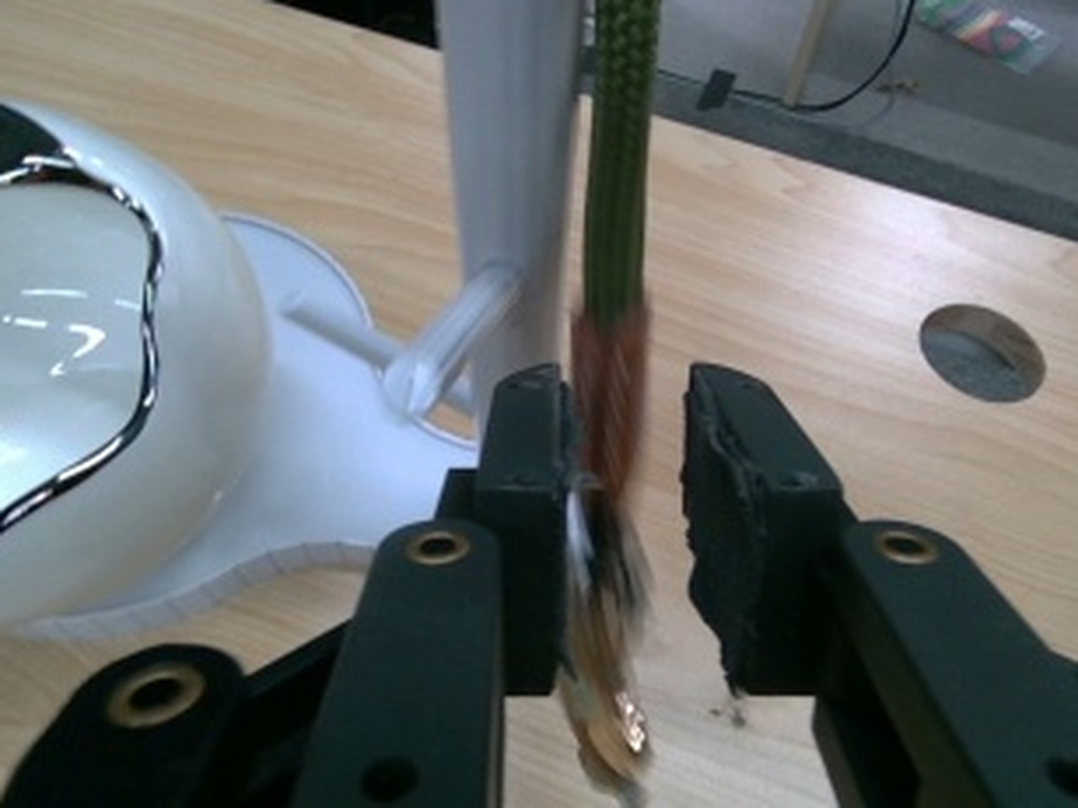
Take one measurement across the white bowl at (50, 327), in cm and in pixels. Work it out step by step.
Real span ≈ 11.9 cm
Edge pixels: (47, 110), (47, 613)
Span in pixels = 613 - 110 = 503 px
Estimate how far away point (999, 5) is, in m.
1.704
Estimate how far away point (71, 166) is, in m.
0.173
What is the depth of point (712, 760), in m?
0.215
